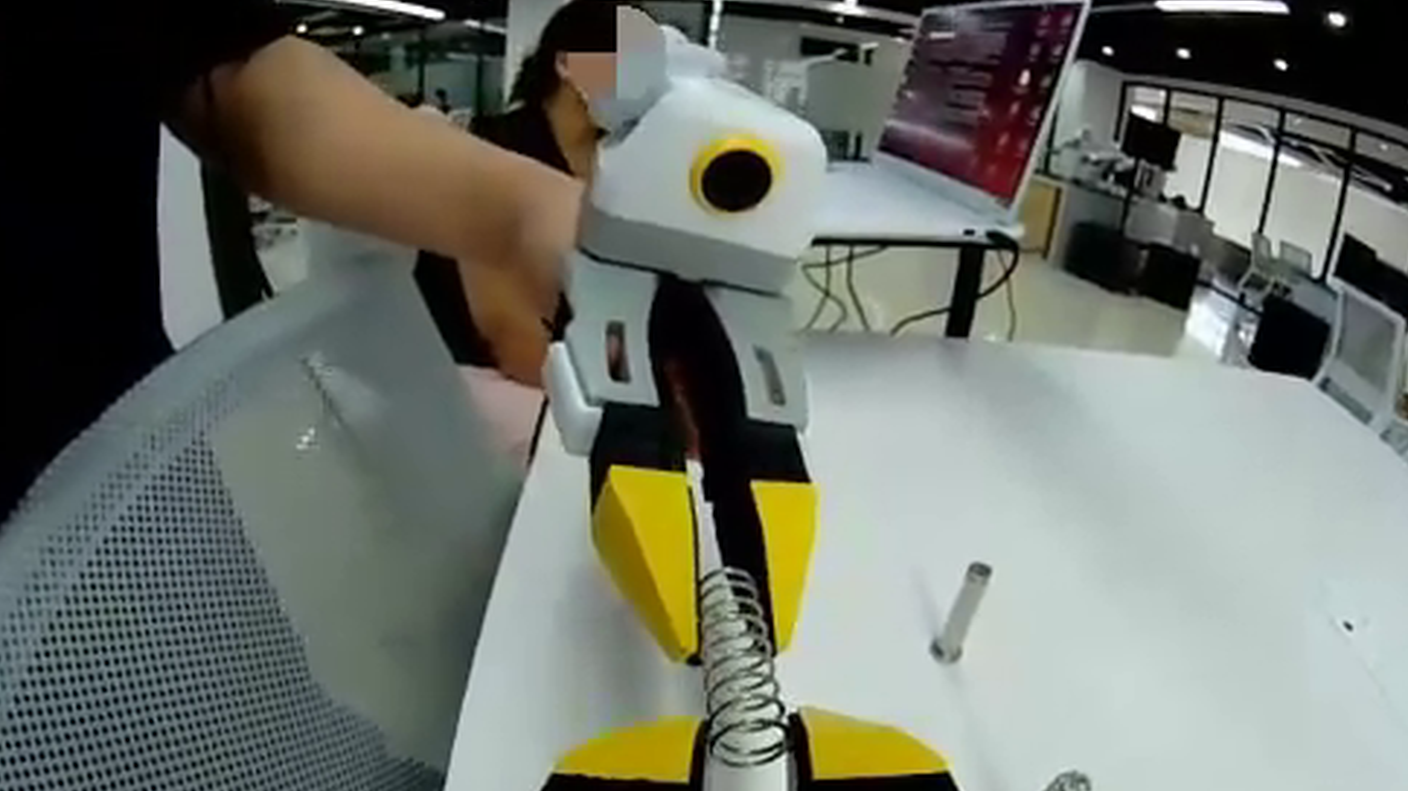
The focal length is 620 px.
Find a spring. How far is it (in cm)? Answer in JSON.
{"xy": [746, 719], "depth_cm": 12.0}
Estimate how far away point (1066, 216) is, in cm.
426.7
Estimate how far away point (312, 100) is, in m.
0.235
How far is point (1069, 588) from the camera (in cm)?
32.7
